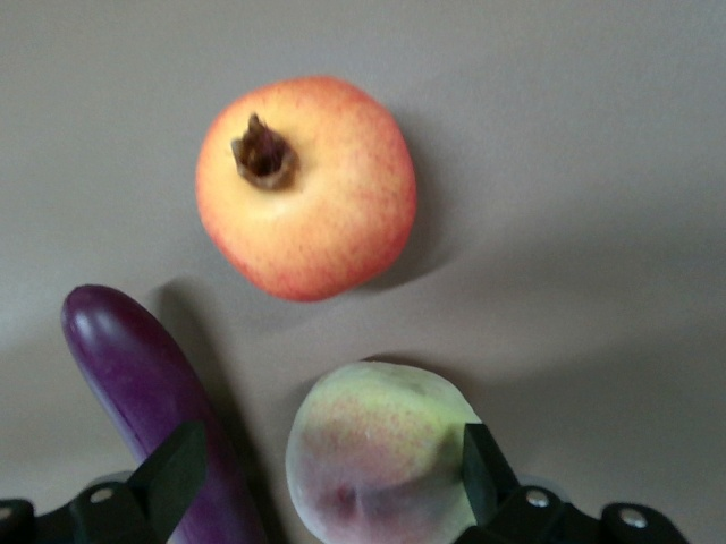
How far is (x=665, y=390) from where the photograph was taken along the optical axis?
0.176 meters

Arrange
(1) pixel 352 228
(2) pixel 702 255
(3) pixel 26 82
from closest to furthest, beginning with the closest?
(1) pixel 352 228 → (2) pixel 702 255 → (3) pixel 26 82

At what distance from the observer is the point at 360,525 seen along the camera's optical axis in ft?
0.483

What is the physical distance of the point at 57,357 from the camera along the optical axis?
0.789 ft

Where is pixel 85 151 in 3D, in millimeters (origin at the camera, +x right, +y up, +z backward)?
(-144, 63, -224)

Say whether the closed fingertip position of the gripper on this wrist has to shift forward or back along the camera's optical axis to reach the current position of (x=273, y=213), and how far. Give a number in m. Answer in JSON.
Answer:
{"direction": "back", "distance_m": 0.037}

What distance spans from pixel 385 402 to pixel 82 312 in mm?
129

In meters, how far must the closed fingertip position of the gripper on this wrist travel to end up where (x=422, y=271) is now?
0.076

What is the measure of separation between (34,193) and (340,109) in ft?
0.658

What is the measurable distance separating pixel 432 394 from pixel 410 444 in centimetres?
2.1

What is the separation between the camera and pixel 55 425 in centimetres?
24.6

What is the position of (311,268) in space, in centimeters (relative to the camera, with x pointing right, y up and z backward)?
(-1.7, 0.2, -13.5)

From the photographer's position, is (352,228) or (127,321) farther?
(127,321)

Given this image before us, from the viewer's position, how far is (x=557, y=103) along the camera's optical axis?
17.4cm

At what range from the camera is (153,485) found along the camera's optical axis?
0.376 feet

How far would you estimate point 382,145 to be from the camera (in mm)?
131

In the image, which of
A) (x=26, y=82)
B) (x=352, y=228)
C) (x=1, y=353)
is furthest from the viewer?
(x=1, y=353)

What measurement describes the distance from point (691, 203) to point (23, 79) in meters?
0.319

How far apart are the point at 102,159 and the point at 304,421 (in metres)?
0.170

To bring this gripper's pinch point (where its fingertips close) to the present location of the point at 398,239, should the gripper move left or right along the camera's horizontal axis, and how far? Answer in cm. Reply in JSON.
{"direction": "right", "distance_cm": 2.1}

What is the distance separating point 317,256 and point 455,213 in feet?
0.260

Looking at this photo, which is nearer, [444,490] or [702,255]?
[444,490]

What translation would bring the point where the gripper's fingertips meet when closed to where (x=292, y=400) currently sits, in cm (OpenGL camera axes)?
(-2.5, -0.2, -4.9)

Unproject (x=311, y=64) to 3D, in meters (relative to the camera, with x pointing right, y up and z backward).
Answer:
(-0.024, 0.093, -0.194)

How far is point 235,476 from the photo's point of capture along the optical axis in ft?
0.653

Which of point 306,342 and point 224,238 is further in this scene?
point 306,342

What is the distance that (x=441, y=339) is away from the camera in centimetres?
19.4
